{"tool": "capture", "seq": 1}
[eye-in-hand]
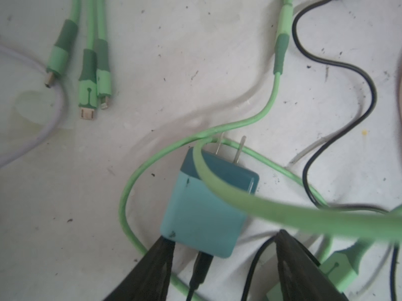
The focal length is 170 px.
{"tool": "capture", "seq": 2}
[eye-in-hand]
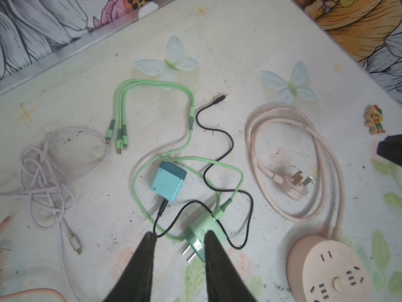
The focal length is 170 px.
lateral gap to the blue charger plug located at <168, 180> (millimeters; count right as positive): -15
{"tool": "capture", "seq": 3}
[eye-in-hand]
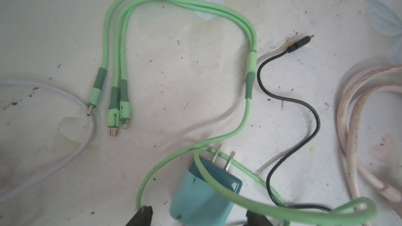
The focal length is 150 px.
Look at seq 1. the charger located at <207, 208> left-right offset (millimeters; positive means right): -9
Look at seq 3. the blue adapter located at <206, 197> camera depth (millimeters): 110
